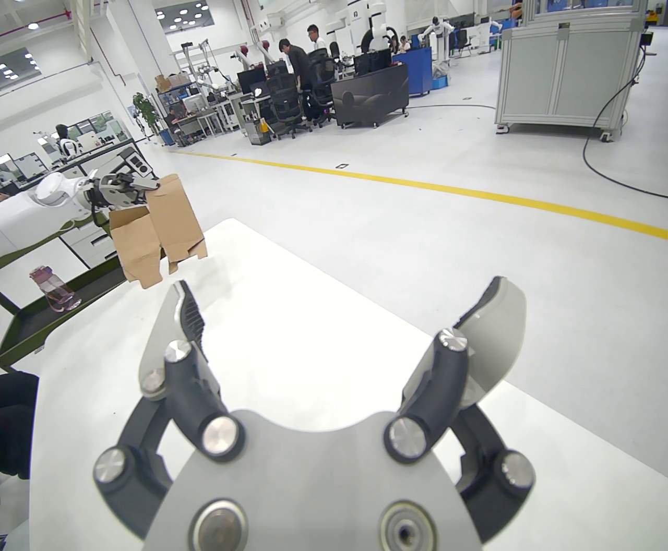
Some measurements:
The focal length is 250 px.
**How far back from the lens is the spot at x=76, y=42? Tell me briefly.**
The depth of the spot at x=76, y=42 is 3.16 meters.

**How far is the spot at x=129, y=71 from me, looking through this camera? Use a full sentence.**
In camera coordinates, the spot at x=129, y=71 has a depth of 3.59 meters.

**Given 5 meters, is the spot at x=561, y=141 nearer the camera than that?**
Yep.

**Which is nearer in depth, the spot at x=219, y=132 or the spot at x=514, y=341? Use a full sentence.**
For the spot at x=219, y=132 versus the spot at x=514, y=341, closer to the camera is the spot at x=514, y=341.

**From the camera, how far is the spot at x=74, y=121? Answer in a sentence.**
The distance between the camera and the spot at x=74, y=121 comes out to 3.31 meters.

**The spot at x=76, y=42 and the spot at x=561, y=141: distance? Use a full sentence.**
Between the spot at x=76, y=42 and the spot at x=561, y=141, the distance is 6.26 meters.

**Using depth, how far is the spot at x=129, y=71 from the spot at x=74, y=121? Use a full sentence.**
The spot at x=74, y=121 lies at a distance from the spot at x=129, y=71 of about 1.13 meters.

